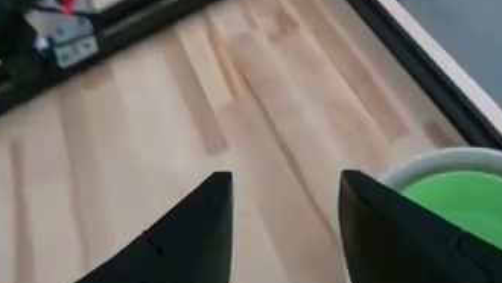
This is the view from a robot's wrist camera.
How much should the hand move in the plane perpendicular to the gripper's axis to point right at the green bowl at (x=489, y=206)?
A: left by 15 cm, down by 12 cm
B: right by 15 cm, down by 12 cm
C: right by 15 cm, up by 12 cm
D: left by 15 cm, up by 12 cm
B
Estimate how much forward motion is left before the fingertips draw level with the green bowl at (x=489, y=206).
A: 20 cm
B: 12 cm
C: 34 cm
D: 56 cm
A
